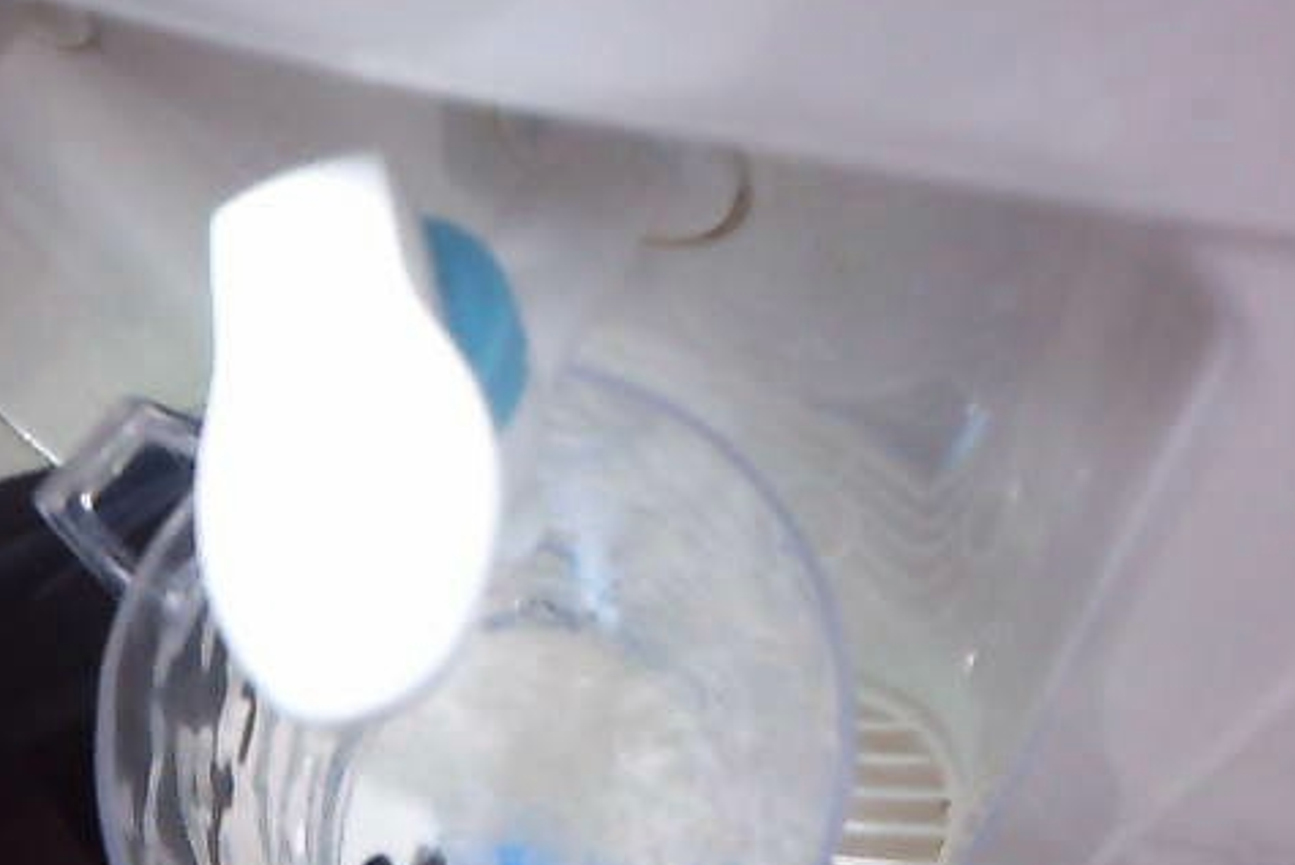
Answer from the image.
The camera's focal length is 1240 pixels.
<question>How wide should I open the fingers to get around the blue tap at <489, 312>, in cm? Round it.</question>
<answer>2 centimeters</answer>
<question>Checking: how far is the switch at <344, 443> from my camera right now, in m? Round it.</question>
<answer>0.08 meters</answer>
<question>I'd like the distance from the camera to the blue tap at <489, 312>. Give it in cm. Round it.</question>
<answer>11 centimeters</answer>
